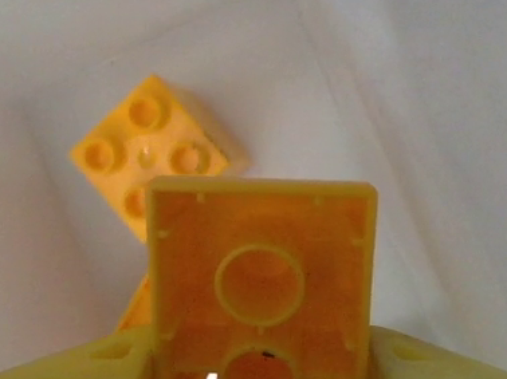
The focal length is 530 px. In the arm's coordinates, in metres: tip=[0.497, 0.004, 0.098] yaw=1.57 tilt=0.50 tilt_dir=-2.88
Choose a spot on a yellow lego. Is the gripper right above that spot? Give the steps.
Yellow lego: pixel (262, 263)
Going straight down, the gripper lands at: (262, 351)
Offset right in the image: about 0.002 m
Offset up in the image: about 0.018 m
Image right, in the arm's axes = (cos(yaw), sin(yaw)) = (cos(1.57), sin(1.57)) = (0.001, 1.000)
Image up, in the arm's axes = (-sin(yaw), cos(yaw)) = (-1.000, 0.001)
Move = offset right * image right + offset up * image up = 0.002 * (0.001, 1.000) + 0.018 * (-1.000, 0.001) = (-0.018, 0.002) m
Goal = tip + move = (0.497, 0.004) + (-0.018, 0.002) = (0.479, 0.006) m
Distance to move = sqrt((-0.018)^2 + 0.002^2) = 0.018 m
Lined up (within 0.02 m)? 0.018 < 0.02, so yes
